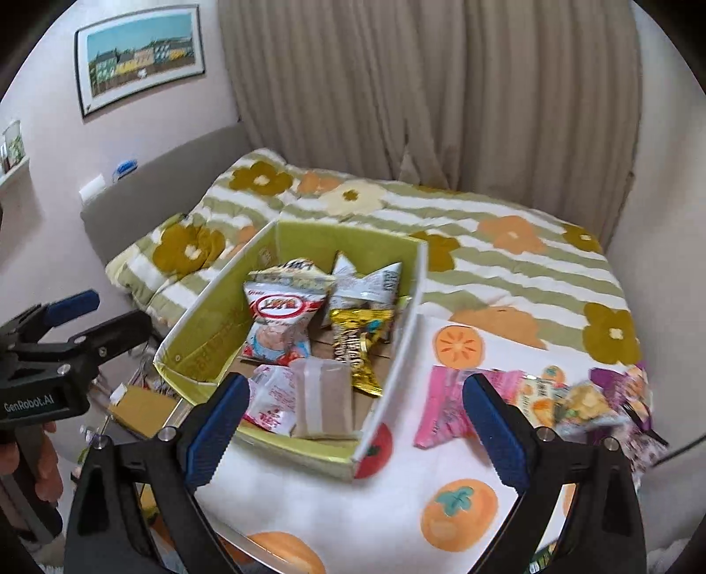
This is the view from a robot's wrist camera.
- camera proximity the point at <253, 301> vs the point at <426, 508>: the point at <426, 508>
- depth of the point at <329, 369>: 30.6cm
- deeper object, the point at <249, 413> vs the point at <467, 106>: the point at <467, 106>
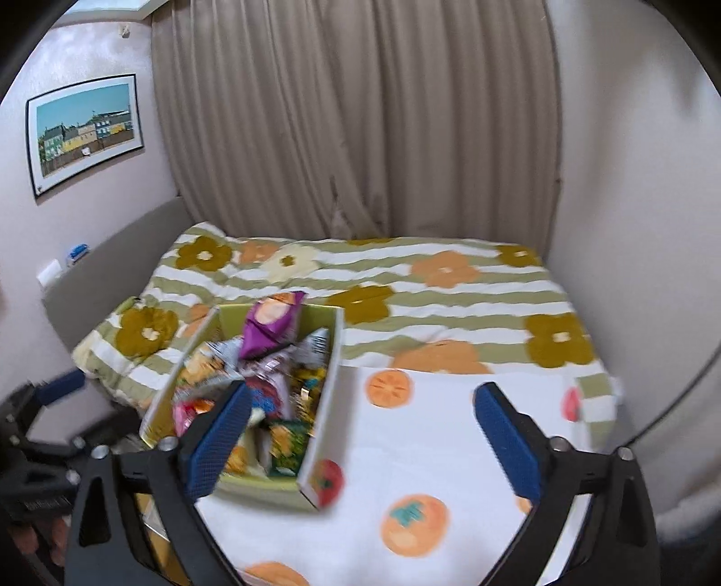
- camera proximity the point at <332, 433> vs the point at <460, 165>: the point at <332, 433>
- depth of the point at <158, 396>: 31.5cm
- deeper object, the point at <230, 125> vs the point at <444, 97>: the point at <230, 125>
